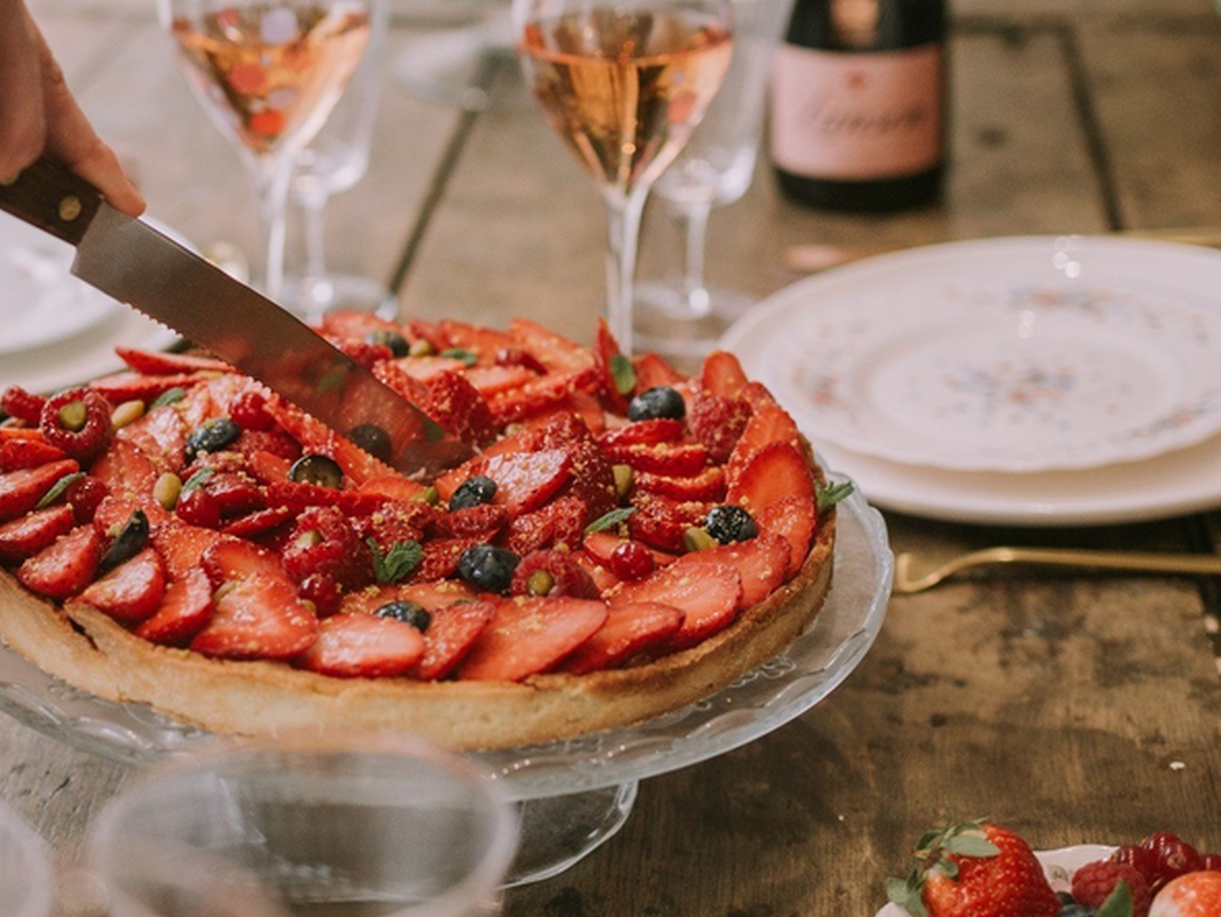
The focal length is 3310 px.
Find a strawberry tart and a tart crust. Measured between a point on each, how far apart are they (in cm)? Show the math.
Strawberry tart: at (392, 564), depth ≈ 101.3 cm
Tart crust: at (392, 700), depth ≈ 94.7 cm
Gap in the image plane ≈ 3.4 cm
Depth gap = 101.3 - 94.7 = 6.6 cm
Total distance = √(gap in the image plane² + depth gap²) = √(3.4² + 6.6²) = 7.4 cm
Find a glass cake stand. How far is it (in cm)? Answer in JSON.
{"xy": [539, 775], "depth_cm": 92.3}
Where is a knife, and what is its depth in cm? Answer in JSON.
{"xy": [197, 299], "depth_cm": 105.9}
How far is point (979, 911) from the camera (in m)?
0.891
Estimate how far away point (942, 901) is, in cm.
89.7
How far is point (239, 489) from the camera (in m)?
1.041
